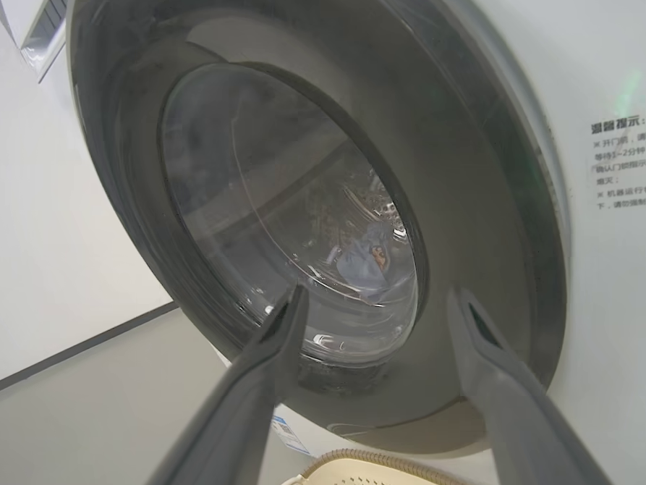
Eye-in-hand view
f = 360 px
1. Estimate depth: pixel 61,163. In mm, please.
1376 millimeters.
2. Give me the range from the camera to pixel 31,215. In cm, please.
140.4 centimeters.
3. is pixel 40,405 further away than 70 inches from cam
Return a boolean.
False
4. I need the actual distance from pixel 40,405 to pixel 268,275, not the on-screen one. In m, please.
1.309 meters.
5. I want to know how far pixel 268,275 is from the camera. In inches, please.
16.8 inches.
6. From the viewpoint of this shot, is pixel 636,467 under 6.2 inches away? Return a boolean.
False
